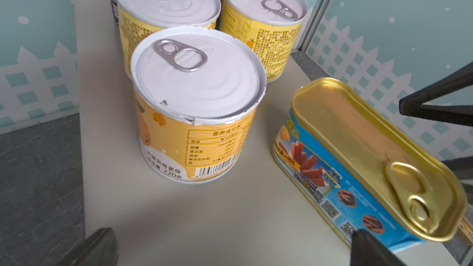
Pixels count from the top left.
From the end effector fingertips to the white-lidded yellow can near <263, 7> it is 169 millimetres.
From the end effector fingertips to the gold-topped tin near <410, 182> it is 96 millimetres.
